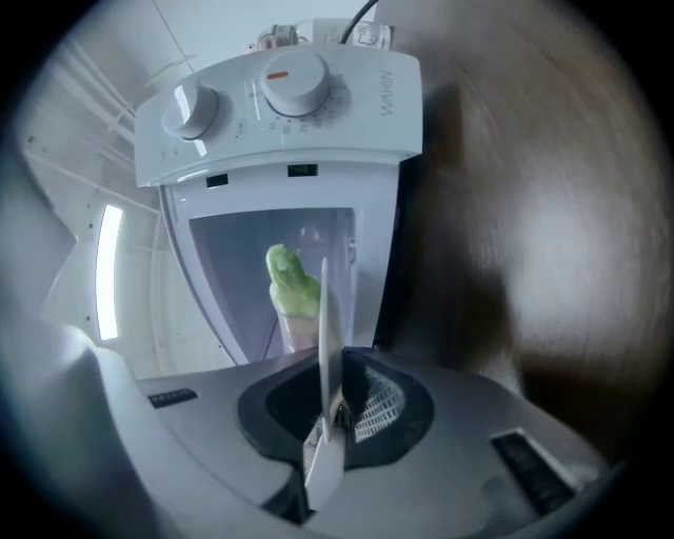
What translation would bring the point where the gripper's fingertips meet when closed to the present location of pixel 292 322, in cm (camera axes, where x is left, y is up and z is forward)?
(2.5, 1.4, -0.3)

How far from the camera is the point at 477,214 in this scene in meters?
0.07

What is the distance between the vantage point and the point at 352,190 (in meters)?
0.12

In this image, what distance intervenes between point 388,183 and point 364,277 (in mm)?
92

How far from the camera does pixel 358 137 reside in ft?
0.28

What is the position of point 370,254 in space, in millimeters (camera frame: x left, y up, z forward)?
(-30, 12, 151)

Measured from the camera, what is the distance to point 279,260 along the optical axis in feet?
0.32

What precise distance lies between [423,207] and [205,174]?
0.18 metres

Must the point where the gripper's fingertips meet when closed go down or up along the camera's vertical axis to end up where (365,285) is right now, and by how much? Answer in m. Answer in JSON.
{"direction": "up", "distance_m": 0.032}

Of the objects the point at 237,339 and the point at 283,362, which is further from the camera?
the point at 237,339

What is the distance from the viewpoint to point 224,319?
180 millimetres

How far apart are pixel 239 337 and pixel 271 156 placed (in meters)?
0.24

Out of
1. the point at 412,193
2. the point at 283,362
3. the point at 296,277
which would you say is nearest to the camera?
the point at 283,362

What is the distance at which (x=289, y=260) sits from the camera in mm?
98

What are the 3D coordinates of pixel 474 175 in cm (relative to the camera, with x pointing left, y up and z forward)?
(-7.0, 4.7, 6.1)

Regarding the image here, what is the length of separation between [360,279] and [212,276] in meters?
0.17

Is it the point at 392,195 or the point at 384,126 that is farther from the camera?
the point at 392,195

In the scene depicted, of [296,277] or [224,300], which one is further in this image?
[224,300]

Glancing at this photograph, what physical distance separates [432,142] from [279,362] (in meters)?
0.17

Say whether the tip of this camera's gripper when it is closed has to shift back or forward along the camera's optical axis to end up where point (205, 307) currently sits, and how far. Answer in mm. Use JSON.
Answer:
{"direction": "forward", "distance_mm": 62}

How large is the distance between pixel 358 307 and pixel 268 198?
0.15 meters

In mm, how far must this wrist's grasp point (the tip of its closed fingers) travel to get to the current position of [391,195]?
128

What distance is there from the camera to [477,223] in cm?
6.5

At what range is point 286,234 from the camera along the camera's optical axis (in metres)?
0.39

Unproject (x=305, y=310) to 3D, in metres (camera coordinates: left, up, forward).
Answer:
(0.022, -0.029, 0.102)

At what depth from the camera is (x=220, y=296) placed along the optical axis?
175mm

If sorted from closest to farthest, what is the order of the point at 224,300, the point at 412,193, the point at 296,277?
the point at 296,277
the point at 412,193
the point at 224,300
